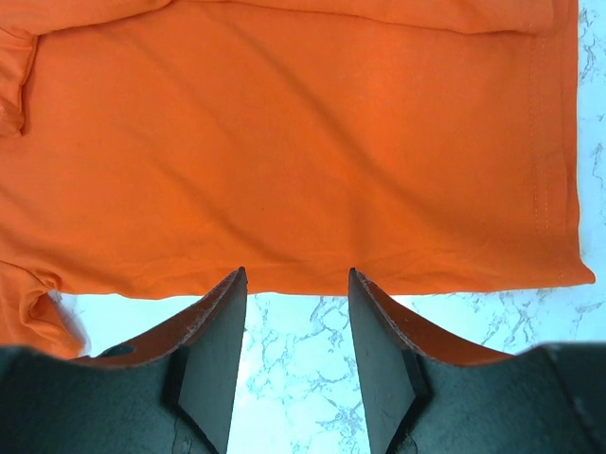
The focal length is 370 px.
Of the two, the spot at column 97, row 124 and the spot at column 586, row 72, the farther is the spot at column 97, row 124.
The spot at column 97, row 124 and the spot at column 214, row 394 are 26.2 cm apart.
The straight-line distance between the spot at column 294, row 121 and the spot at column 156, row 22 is 12.9 cm.
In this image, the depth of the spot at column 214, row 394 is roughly 9.3 cm.
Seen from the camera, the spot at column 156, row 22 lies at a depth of 27.3 cm.
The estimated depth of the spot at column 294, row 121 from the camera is 26.2 cm.
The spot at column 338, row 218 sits 26.0 cm from the camera.
